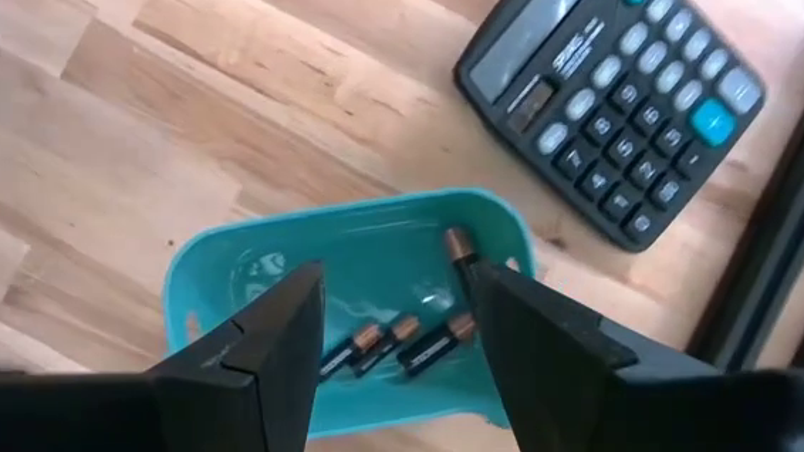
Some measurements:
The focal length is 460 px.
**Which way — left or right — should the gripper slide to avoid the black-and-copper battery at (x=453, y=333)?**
left

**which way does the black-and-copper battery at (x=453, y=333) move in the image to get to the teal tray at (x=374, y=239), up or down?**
up

